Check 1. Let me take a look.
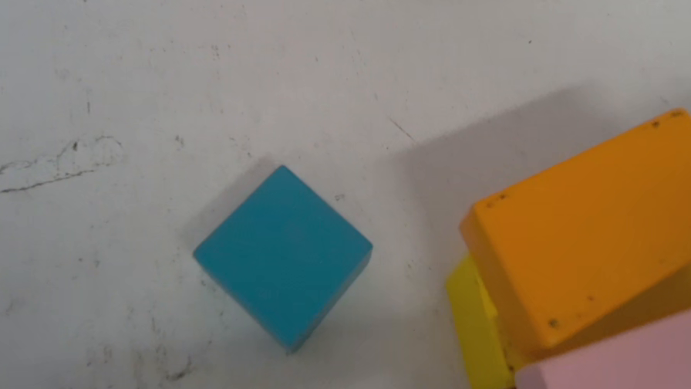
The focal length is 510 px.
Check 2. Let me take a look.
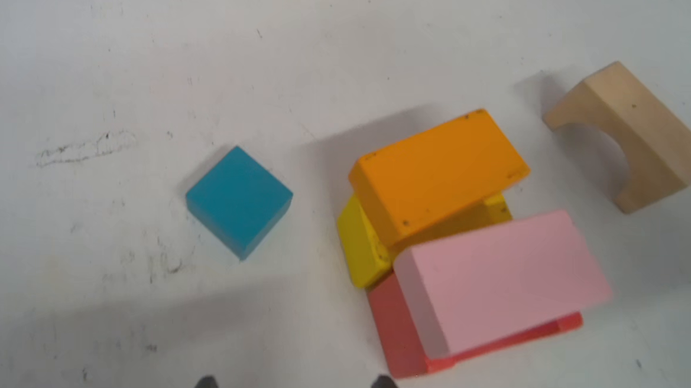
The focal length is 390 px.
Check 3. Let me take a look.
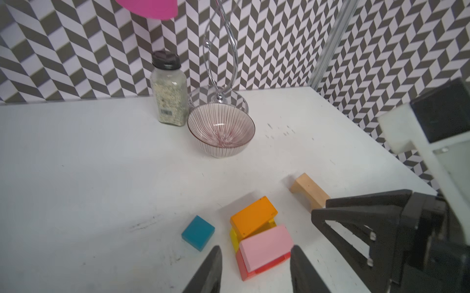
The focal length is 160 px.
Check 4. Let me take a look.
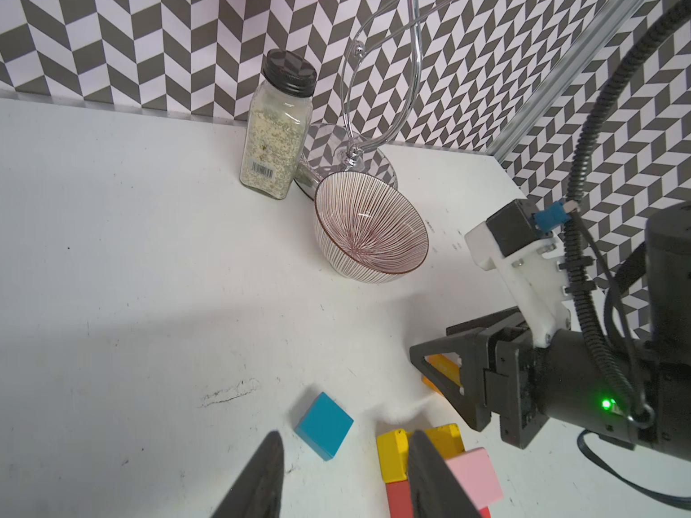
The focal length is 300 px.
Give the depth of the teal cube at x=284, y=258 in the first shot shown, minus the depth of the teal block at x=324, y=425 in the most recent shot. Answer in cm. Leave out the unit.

-8.7

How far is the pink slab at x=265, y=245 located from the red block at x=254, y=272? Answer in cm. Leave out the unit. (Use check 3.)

3.2

